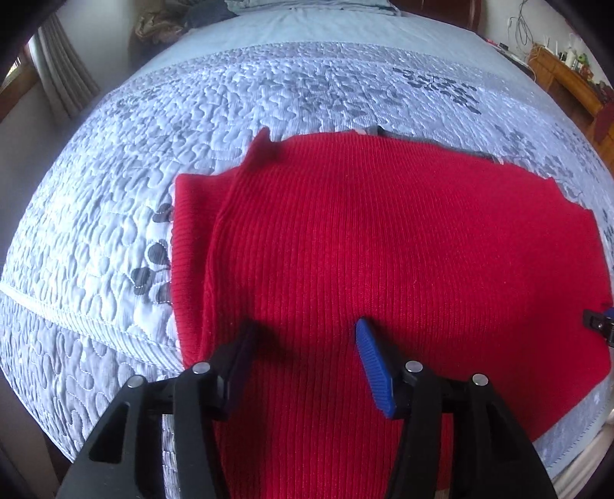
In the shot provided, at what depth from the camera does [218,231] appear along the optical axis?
137 mm

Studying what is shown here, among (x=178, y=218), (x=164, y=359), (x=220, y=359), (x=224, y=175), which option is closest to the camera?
(x=220, y=359)

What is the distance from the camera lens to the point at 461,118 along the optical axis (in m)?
0.249

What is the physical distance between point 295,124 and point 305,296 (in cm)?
19.2

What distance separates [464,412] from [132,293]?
20.3 cm

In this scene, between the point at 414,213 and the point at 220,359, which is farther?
the point at 414,213

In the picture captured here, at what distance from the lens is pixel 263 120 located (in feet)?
0.757

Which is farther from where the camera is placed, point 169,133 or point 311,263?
point 169,133

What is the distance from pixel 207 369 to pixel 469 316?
13.9 centimetres

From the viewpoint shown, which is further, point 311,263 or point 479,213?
point 479,213

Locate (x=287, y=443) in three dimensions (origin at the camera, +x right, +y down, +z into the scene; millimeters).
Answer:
(-10, 92, 92)

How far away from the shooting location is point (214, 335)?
113 mm

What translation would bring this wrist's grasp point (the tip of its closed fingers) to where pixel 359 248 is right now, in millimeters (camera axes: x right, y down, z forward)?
(31, -42, 3)

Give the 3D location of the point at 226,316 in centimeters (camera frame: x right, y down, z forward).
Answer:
(-4.3, 2.9, 12.0)

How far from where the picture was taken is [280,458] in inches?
3.47

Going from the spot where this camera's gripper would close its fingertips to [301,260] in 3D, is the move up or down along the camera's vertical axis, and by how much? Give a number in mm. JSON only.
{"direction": "up", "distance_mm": 35}

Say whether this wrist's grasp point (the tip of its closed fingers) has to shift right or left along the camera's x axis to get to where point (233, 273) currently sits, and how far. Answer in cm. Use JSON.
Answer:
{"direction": "left", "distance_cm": 4.1}

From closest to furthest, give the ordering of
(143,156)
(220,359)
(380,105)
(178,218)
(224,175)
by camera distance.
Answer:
(220,359), (178,218), (224,175), (143,156), (380,105)

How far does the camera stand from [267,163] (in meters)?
0.172

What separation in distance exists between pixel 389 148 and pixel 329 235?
121 millimetres

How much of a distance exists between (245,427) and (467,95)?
561 mm

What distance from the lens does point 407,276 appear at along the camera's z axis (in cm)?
12.5

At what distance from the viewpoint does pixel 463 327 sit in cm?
11.2

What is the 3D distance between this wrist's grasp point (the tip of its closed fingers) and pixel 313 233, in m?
0.052

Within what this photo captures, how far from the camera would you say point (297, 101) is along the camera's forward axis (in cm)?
25.0

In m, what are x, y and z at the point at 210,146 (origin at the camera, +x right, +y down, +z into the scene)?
(-0.103, -0.123, 0.216)

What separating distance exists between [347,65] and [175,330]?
1.544 feet
